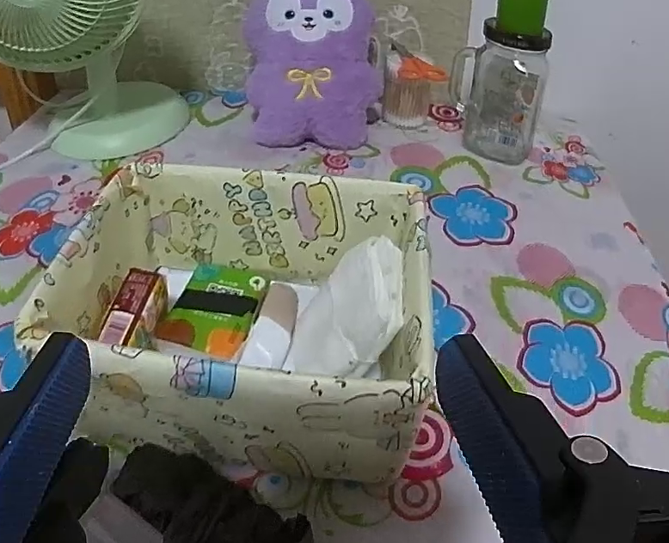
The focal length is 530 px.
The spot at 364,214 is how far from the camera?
Around 33.1 cm
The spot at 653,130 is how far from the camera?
Around 63.6 cm
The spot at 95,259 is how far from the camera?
Around 28.6 cm
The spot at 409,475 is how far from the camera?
Around 28.3 cm
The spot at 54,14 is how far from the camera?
Around 36.8 cm
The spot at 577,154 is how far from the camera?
Around 55.9 cm
